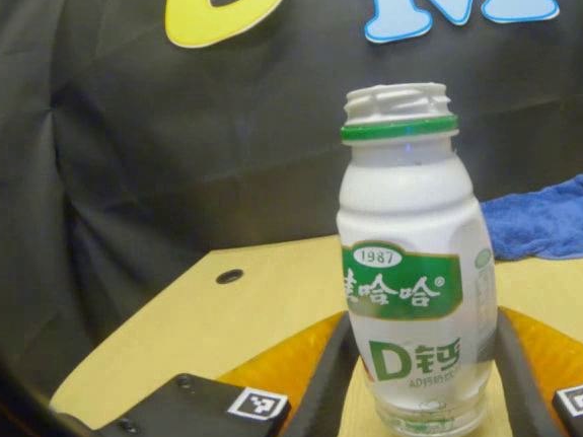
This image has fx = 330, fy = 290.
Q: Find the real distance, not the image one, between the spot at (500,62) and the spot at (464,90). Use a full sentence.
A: The spot at (464,90) lies at a distance from the spot at (500,62) of about 3.7 inches.
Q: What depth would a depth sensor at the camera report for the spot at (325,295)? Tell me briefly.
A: The spot at (325,295) is at a depth of 17.5 inches.
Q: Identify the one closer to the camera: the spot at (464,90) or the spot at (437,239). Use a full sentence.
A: Measured from the camera, the closer of the spot at (464,90) and the spot at (437,239) is the spot at (437,239).
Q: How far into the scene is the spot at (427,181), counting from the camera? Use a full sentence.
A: The camera sees the spot at (427,181) at a depth of 3.3 inches.
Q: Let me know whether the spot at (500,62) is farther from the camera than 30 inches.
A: no
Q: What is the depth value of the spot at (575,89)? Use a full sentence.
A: Judging by eye, the spot at (575,89) is 14.9 inches from the camera.
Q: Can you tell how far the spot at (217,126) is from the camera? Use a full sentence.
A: The photo places the spot at (217,126) at a depth of 24.5 inches.
